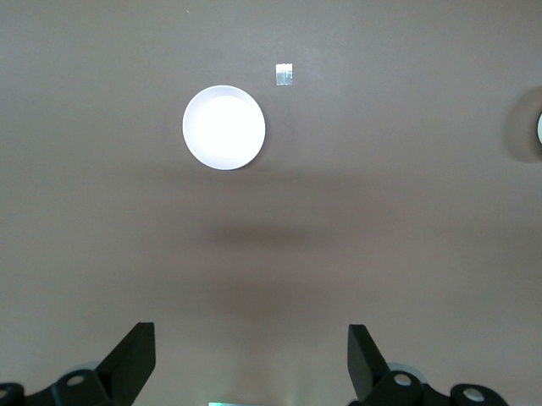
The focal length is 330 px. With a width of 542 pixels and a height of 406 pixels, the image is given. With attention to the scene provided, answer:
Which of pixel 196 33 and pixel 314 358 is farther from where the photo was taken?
pixel 314 358

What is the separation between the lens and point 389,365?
629 mm

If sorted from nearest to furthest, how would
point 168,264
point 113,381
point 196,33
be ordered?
point 113,381 < point 196,33 < point 168,264

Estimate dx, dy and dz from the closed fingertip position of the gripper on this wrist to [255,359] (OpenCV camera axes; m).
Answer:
(-0.025, 0.232, 0.463)

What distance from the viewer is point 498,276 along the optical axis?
0.566 metres

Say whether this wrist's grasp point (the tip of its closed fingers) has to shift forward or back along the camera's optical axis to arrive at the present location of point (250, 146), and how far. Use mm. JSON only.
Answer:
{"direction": "forward", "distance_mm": 339}

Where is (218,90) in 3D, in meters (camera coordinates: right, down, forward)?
(-0.080, -0.170, 0.478)

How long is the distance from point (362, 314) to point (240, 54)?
1.567 ft

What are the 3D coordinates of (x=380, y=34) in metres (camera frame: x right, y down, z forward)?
(0.149, -0.241, 0.455)

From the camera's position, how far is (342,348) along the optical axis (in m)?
0.615

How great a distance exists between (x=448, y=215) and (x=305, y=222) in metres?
0.235

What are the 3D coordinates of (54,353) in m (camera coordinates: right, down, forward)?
(-0.422, 0.283, 0.627)

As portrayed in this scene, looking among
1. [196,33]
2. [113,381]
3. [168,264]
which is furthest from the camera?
[168,264]

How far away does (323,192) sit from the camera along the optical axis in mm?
528

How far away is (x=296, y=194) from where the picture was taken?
52.9 centimetres

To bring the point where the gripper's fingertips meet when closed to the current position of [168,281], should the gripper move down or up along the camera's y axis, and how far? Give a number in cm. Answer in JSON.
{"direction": "down", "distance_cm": 7.0}

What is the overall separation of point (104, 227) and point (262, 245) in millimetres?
266

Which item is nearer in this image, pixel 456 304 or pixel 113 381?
pixel 113 381

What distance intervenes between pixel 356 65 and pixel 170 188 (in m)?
0.338

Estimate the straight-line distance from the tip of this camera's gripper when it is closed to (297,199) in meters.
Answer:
0.378

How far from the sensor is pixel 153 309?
596 millimetres

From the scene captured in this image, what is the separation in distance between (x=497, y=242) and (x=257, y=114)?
1.479 ft

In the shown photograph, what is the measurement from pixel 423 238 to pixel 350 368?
457 millimetres

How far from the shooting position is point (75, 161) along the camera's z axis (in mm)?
515

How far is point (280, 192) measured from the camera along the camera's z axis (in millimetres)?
529

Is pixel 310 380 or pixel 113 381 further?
pixel 310 380

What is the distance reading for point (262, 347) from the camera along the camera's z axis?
61.8 centimetres
